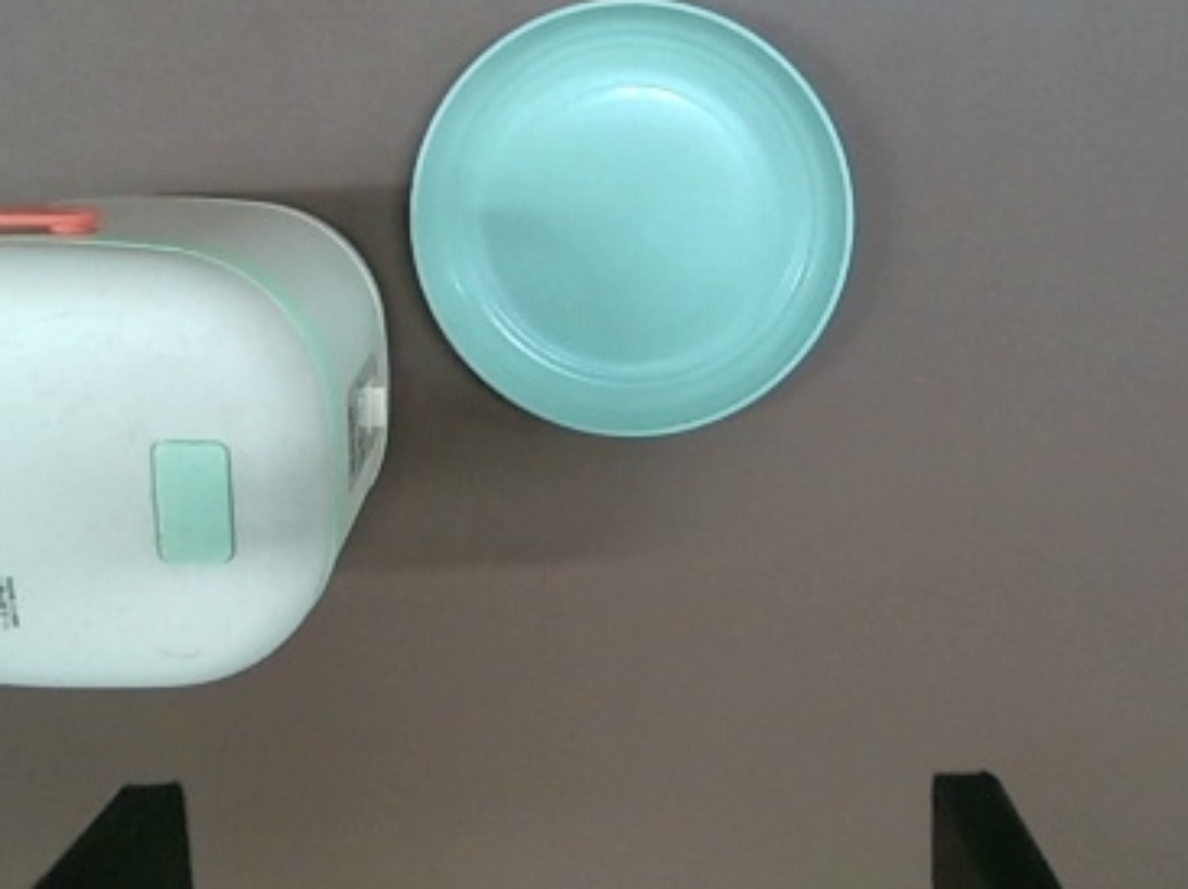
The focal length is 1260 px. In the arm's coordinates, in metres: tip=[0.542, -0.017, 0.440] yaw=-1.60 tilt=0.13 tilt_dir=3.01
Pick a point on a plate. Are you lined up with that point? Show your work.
Plate: at (633, 200)
Where the gripper would land: (646, 205)
Gap right in the picture ≈ -0.006 m
Gap up in the picture ≈ 0.003 m
Picture right, in the arm's axes = (cos(yaw), sin(yaw)) = (cos(-1.60), sin(-1.60)) = (-0.029, -1.000)
Picture up, in the arm's axes = (-sin(yaw), cos(yaw)) = (1.000, -0.029)
Move = gap right * picture right + gap up * picture up = -0.006 * (-0.029, -1.000) + 0.003 * (1.000, -0.029) = (0.003, 0.006) m
Goal = tip + move = (0.542, -0.017) + (0.003, 0.006) = (0.545, -0.011) m
Distance to move = sqrt(0.003^2 + 0.006^2) = 0.007 m
Lined up (within 0.02 m)? 0.007 < 0.02, so yes
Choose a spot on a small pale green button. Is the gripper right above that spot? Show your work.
Small pale green button: at (193, 473)
Where the gripper would land: (646, 205)
Gap right in the picture ≈ -0.150 m
Gap up in the picture ≈ -0.059 m
Picture right, in the arm's axes = (cos(yaw), sin(yaw)) = (cos(-1.60), sin(-1.60)) = (-0.029, -1.000)
Picture up, in the arm's axes = (-sin(yaw), cos(yaw)) = (1.000, -0.029)
Move = gap right * picture right + gap up * picture up = -0.150 * (-0.029, -1.000) + (-0.059) * (1.000, -0.029) = (-0.055, 0.152) m
Goal = tip + move = (0.542, -0.017) + (-0.055, 0.152) = (0.487, 0.135) m
Distance to move = sqrt((-0.055)^2 + 0.152^2) = 0.162 m
Lined up (within 0.02 m)? 0.162 >= 0.02, so no
